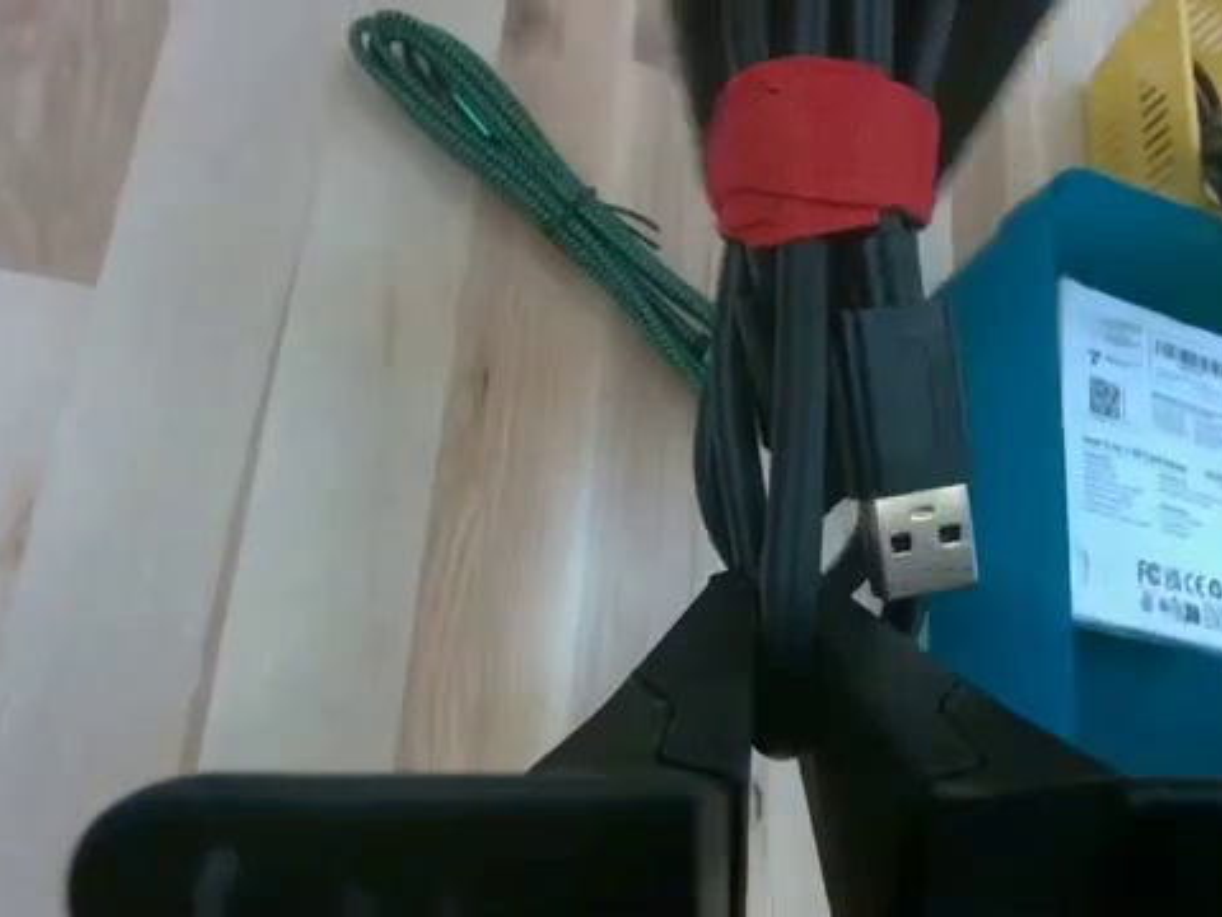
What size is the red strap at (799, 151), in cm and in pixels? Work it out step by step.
Real size ≈ 2.7 cm
Edges: (709, 151), (935, 151)
Size in pixels = 935 - 709 = 226 px
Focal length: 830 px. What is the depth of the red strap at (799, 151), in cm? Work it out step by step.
Distance = focal length × real size / size in pixels = 830 × 2.7 / 226 = 9.9 cm
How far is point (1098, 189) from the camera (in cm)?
25.4
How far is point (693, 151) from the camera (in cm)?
28.0
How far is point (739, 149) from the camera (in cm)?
9.7
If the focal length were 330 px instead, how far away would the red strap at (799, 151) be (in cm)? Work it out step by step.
Distance = focal length × real size / size in pixels = 330 × 2.7 / 226 = 3.9 cm
